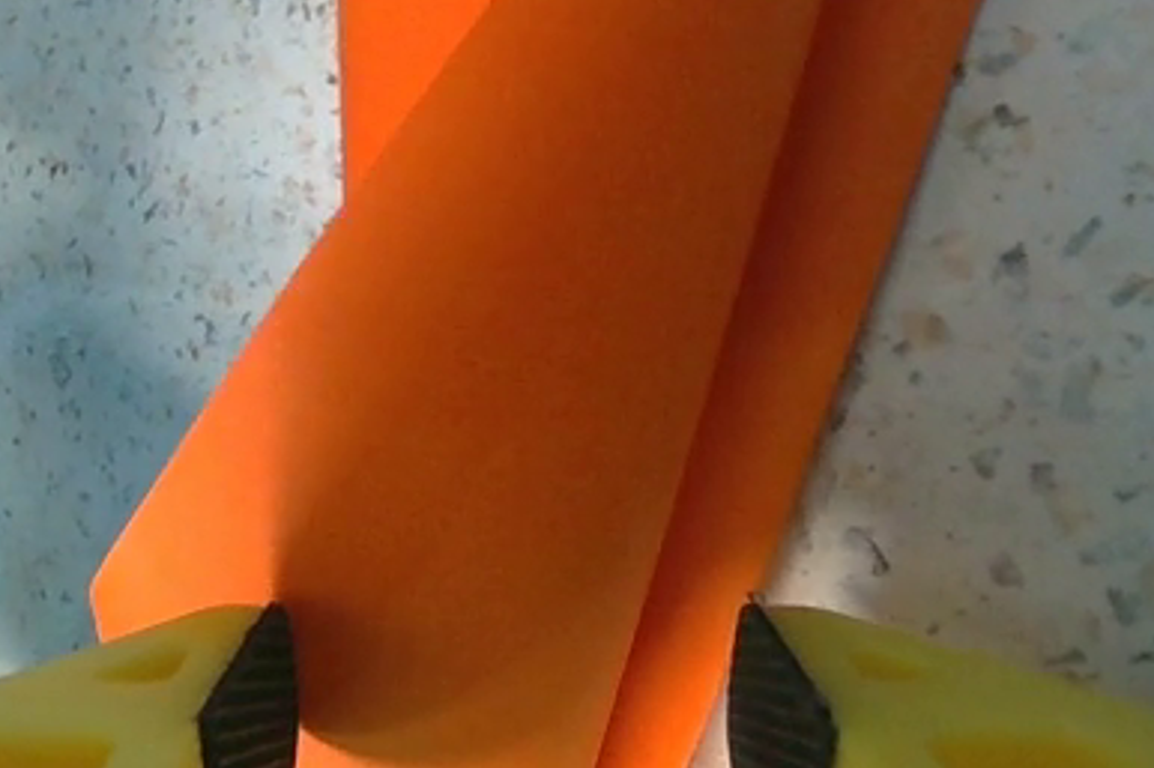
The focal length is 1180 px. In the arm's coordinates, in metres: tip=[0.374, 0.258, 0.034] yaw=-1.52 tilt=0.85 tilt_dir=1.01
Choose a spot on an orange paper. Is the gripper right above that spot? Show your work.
Orange paper: pixel (506, 440)
Spot straight below the gripper: (512, 664)
Offset right in the image ≈ 0.003 m
Offset up in the image ≈ 0.019 m
Image right, in the arm's axes = (cos(yaw), sin(yaw)) = (cos(-1.52), sin(-1.52)) = (0.051, -0.999)
Image up, in the arm's axes = (-sin(yaw), cos(yaw)) = (0.999, 0.051)
Move = offset right × image right + offset up × image up = 0.003 × (0.051, -0.999) + 0.019 × (0.999, 0.051) = (0.019, -0.002) m
New position = tip + move = (0.374, 0.258) + (0.019, -0.002) = (0.393, 0.256) m
Distance to move = √(0.019² + (-0.002)²) = 0.019 m
Lined up (within 0.02 m)? 0.019 < 0.02, so yes
